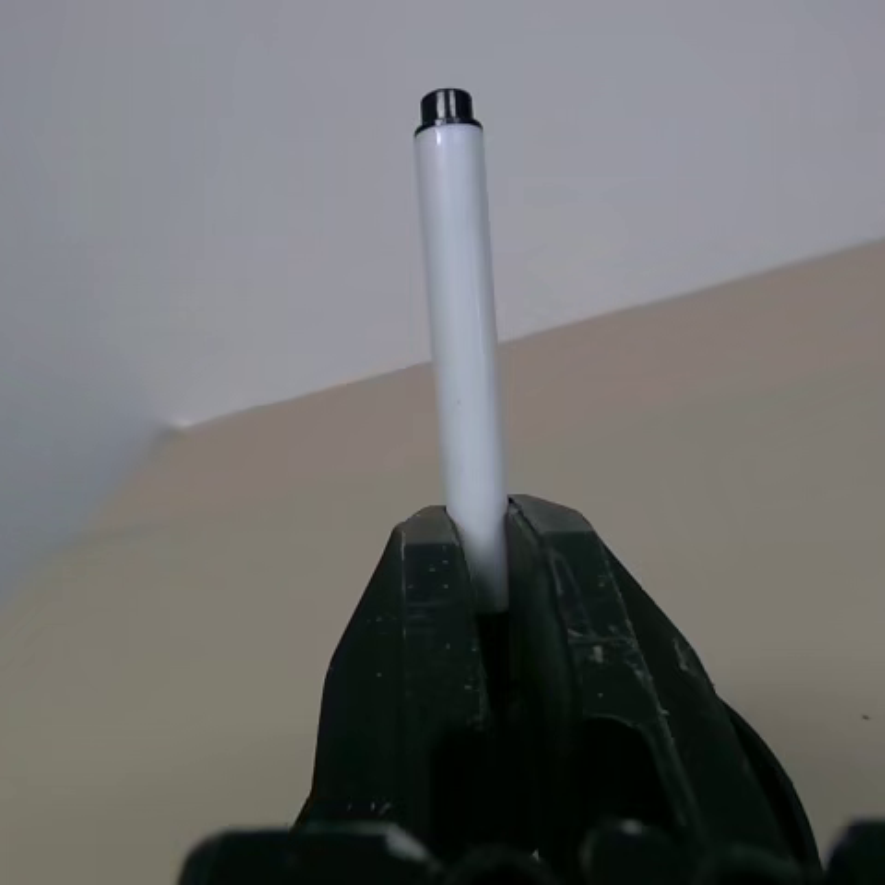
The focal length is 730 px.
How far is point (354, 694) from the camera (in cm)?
6.2
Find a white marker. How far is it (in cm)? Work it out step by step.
Location: (460, 334)
Edges: (444, 89), (485, 607)
Size in the image = √((485 - 444)² + (607 - 89)²) = 520 px
Actual size ≈ 6.2 cm
Depth = focal length × actual size / size in the image = 730 × 6.2 / 520 = 8.7 cm
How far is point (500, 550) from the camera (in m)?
0.090
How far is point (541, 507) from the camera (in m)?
0.088
